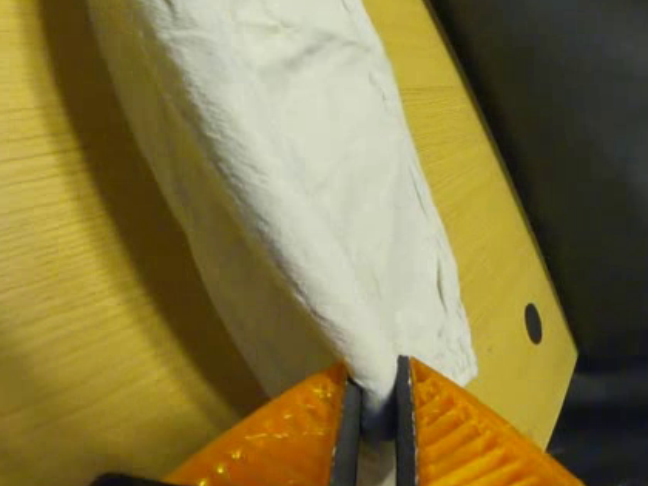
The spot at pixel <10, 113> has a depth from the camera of 15.6 cm.
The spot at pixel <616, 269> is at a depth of 59.4 cm.
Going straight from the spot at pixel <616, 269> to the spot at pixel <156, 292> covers 61.3 cm.
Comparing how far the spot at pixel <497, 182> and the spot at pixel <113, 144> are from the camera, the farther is the spot at pixel <497, 182>.
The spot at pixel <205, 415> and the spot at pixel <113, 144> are 13.1 cm apart.
